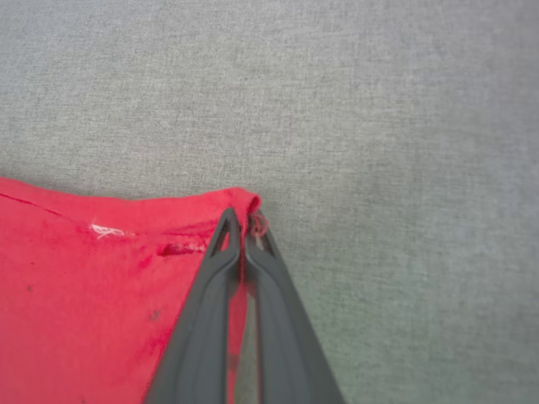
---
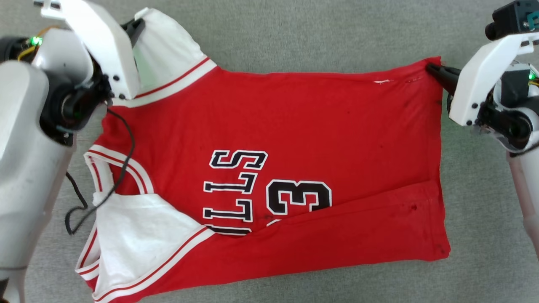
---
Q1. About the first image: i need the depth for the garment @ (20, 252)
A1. 5.2 inches from the camera.

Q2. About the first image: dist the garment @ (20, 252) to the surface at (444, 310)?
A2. I'd say 8.2 inches.

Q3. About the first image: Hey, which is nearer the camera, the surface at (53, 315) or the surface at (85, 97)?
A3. The surface at (53, 315) is the nearer one.

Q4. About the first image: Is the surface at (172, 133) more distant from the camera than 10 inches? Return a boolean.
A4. False

